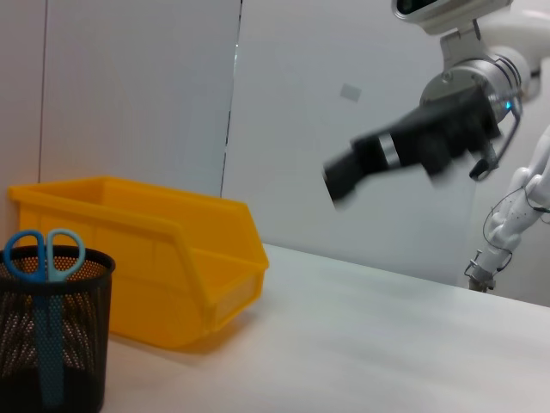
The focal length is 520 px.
Query: Estimate depth: point x=370, y=92. [metres]
Result: Approximately 0.796 m
Query: What's the depth to point x=124, y=236 in metres?
Result: Approximately 0.456 m
Query: If I'm looking through this camera, how far away is point x=43, y=20 in metres?
Result: Approximately 0.490 m
Query: Length of the straight line joining point x=124, y=236 and point x=45, y=37 in metres?
Result: Approximately 0.206 m
Query: Point x=321, y=27 and point x=45, y=37: which one is nearer to the camera?
Result: Point x=45, y=37
